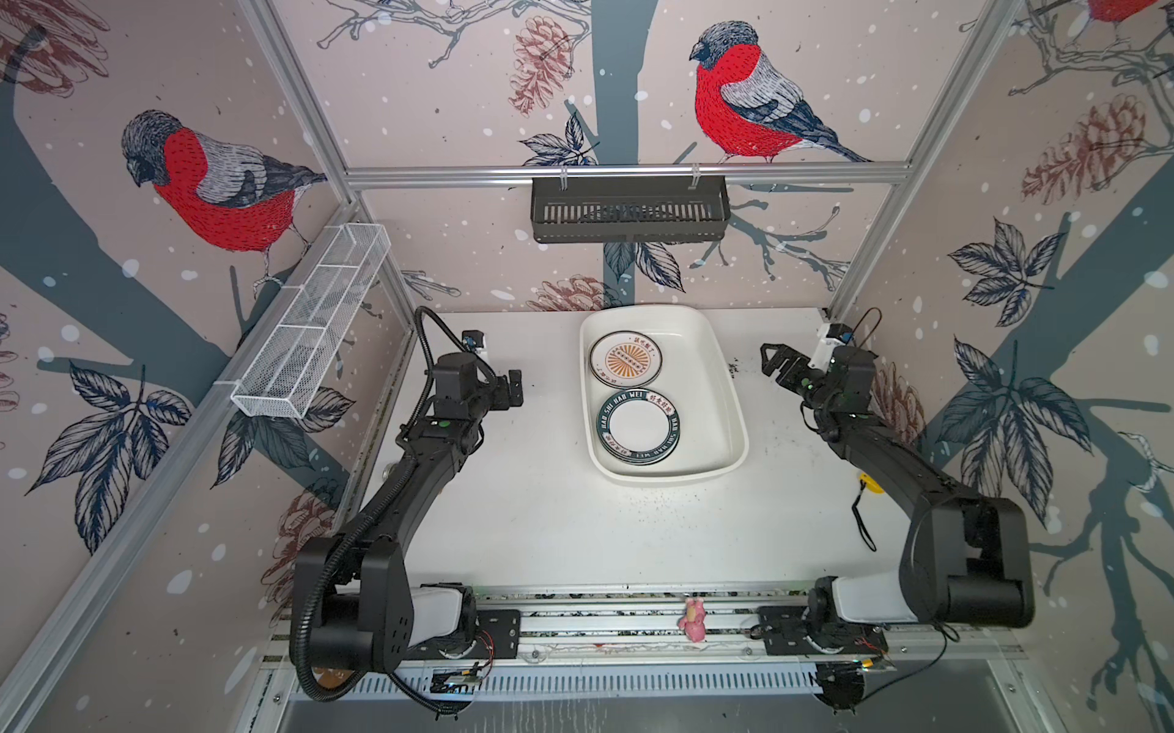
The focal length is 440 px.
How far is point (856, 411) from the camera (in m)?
0.694
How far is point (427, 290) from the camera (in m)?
1.215
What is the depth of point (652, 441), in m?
0.948
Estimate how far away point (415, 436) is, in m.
0.602
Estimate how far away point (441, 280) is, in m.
1.191
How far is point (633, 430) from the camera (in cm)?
97.1
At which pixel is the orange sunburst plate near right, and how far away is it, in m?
(619, 358), 1.117 m
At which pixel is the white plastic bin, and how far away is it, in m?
(714, 443), 0.967 m
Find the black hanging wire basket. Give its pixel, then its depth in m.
(598, 217), 1.073 m
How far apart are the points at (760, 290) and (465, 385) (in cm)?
88.9
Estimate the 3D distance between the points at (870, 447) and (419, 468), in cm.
58.5
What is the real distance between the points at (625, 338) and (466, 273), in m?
0.454
